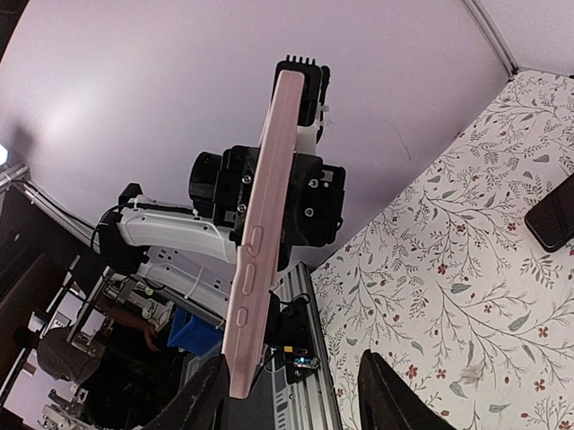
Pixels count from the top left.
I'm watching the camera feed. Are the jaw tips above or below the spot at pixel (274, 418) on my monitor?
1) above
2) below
1
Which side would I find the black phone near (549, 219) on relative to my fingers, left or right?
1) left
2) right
2
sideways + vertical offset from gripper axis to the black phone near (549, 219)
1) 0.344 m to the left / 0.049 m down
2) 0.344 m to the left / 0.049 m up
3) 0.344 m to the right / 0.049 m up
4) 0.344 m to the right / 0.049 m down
4
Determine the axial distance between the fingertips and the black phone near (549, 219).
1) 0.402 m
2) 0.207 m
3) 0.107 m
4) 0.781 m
2
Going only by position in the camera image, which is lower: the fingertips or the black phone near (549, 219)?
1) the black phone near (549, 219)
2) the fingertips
2
